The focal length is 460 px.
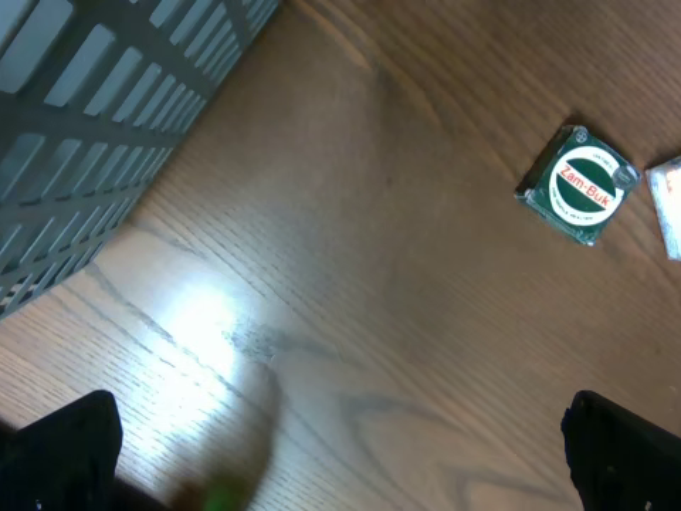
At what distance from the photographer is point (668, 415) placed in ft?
1.256

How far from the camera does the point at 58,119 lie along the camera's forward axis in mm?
143

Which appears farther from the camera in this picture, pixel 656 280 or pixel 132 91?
pixel 656 280

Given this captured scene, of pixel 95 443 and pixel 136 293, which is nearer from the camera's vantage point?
pixel 95 443

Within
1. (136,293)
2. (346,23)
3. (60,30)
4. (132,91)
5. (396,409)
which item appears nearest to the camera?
(60,30)

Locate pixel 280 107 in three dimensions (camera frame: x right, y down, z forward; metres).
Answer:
(-0.044, -0.107, 0.332)

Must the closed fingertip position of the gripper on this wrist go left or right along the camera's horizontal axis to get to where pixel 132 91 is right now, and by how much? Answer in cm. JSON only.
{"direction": "left", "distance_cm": 8.0}

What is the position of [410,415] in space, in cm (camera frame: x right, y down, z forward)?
(5.7, 12.9, 37.2)

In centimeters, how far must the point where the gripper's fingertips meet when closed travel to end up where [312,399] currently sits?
28.3

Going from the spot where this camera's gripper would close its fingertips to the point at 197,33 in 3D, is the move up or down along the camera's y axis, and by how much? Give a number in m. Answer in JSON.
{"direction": "up", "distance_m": 0.130}

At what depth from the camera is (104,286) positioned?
1.131 ft

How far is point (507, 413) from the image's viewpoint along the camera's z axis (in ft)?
1.232

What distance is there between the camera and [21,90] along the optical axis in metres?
0.115

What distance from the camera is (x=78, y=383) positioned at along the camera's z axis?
0.355m

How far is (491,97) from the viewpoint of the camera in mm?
338

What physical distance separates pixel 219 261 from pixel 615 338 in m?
0.320

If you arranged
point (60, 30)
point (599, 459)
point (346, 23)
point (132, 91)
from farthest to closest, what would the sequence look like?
point (346, 23) > point (132, 91) > point (60, 30) > point (599, 459)

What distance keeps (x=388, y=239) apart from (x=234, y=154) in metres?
0.129

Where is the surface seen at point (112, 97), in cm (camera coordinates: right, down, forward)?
(-8.3, -5.8, 16.7)

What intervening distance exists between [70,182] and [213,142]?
15.7 cm

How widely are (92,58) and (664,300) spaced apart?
41.7 cm

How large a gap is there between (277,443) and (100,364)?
15.2 centimetres

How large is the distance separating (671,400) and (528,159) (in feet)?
0.781

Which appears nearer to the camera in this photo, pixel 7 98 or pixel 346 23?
pixel 7 98

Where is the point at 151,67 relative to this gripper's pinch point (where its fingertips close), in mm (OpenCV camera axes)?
(-73, -107, 83)

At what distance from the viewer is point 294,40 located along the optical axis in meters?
0.326

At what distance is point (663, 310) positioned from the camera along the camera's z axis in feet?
1.209
